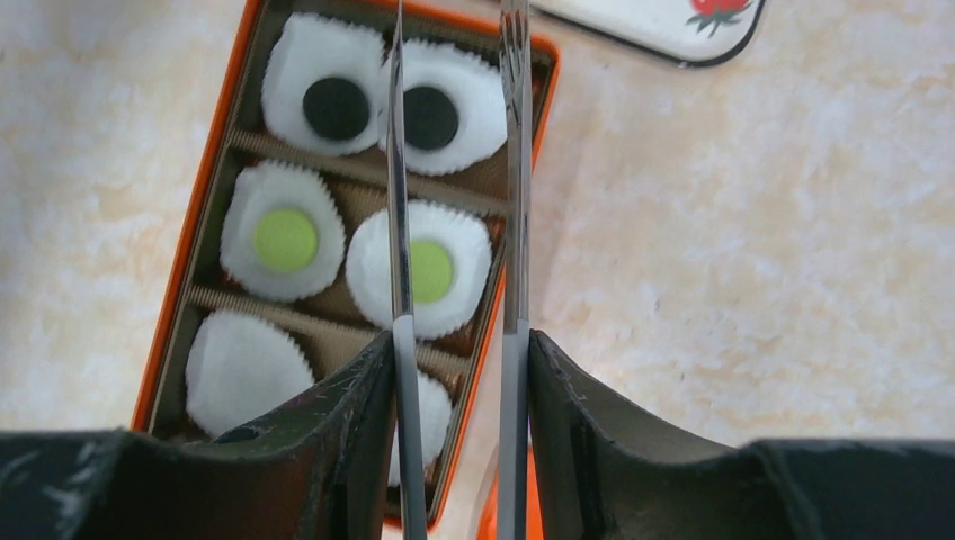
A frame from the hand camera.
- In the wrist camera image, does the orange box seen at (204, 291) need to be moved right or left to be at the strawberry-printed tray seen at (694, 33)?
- right
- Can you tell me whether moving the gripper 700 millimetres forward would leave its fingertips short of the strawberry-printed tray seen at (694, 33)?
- no
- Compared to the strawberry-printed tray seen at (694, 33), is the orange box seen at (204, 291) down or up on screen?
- down
